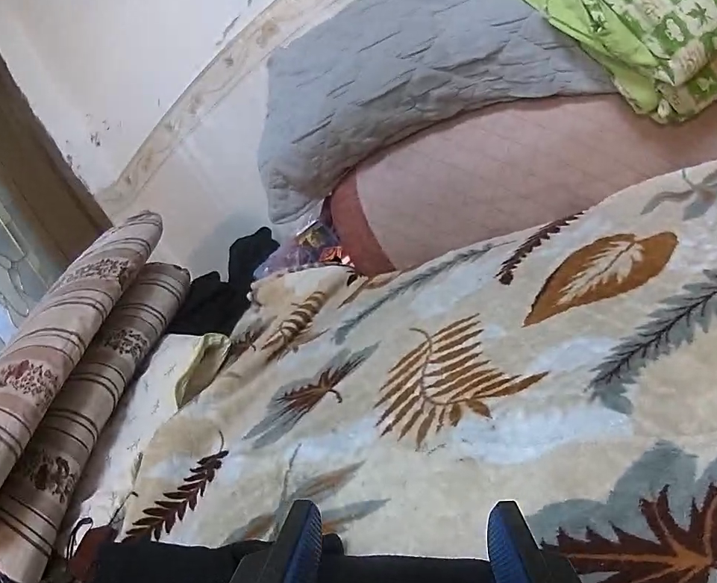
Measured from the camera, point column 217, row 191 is 121.7cm away.
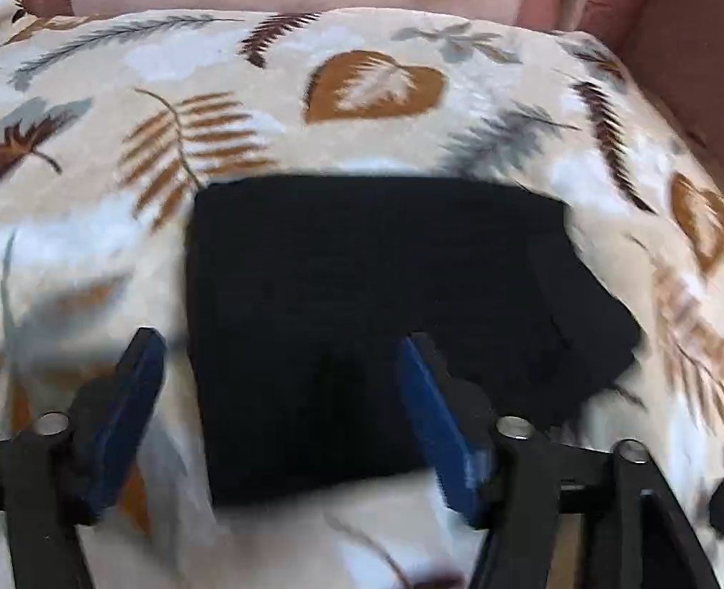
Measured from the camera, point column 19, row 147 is 22.5cm away.
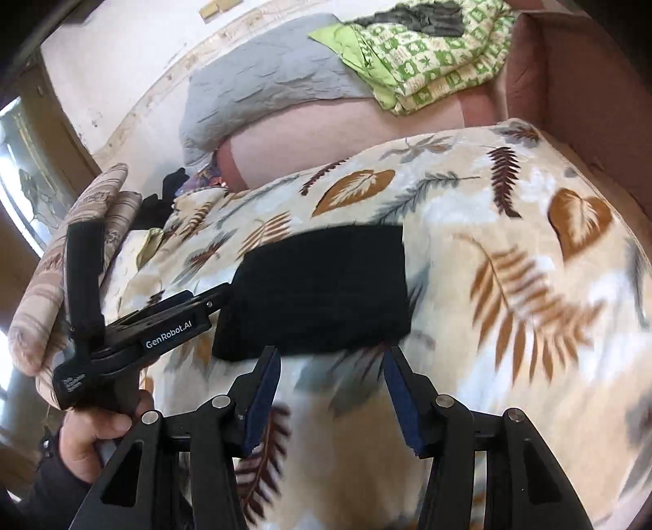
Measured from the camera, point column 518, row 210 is 24.2cm away.
